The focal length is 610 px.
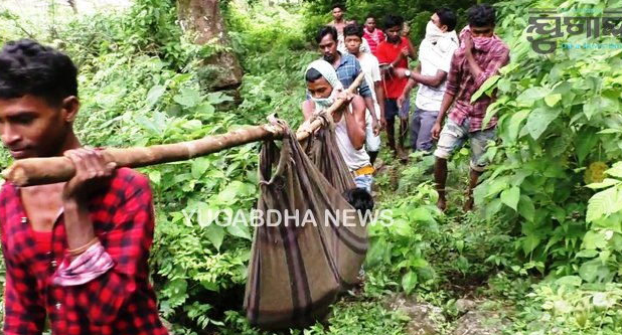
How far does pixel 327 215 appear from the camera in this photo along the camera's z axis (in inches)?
110

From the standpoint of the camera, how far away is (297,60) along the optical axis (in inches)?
411

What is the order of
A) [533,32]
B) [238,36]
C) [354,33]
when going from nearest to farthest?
[533,32] < [354,33] < [238,36]

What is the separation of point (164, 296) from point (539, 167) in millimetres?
1984

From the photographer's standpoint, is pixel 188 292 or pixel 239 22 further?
pixel 239 22

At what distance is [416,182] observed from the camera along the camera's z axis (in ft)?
16.2

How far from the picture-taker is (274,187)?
251cm

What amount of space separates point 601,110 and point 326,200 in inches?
51.2

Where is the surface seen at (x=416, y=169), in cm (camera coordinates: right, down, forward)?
(84, 2, 487)

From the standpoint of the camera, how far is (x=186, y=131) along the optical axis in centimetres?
335

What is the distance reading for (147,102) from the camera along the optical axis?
4.05 meters

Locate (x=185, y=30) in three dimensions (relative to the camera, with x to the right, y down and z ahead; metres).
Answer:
(-1.26, -1.38, 6.14)

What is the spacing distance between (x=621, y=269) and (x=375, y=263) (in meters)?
1.20

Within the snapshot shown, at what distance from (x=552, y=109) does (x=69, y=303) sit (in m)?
2.35

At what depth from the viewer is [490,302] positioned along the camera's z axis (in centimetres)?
298

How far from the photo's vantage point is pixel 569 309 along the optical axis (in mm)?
2226

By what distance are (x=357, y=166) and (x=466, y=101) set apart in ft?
3.21

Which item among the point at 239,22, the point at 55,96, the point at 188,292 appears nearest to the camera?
the point at 55,96

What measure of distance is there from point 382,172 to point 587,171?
2804 millimetres

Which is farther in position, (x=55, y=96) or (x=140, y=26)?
(x=140, y=26)

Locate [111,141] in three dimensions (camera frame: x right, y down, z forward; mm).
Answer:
(-1168, -153, 3563)

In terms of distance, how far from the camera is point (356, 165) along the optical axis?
3743mm
